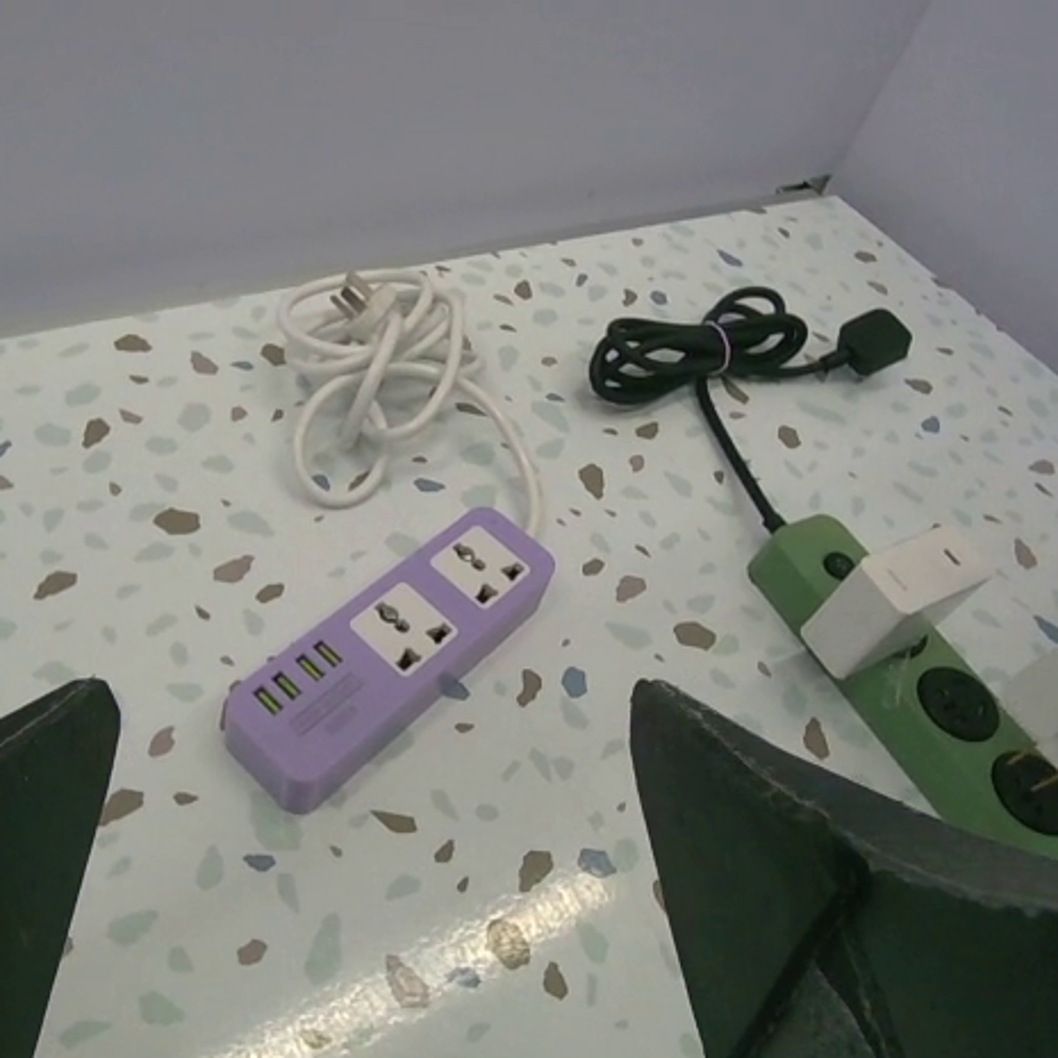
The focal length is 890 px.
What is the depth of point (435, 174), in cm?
57.7
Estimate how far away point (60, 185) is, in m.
0.46
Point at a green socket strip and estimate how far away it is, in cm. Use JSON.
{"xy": [968, 772], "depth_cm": 37.1}
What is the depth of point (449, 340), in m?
0.45
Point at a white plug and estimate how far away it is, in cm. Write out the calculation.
Position in the image: (908, 585)
Edges: (820, 659), (963, 539)
Size in pixels = √((963 − 820)² + (659 − 539)²) = 187 px
Physical size ≈ 7.6 cm
Depth = focal length × physical size / size in pixels = 890 × 7.6 / 187 = 36.2 cm
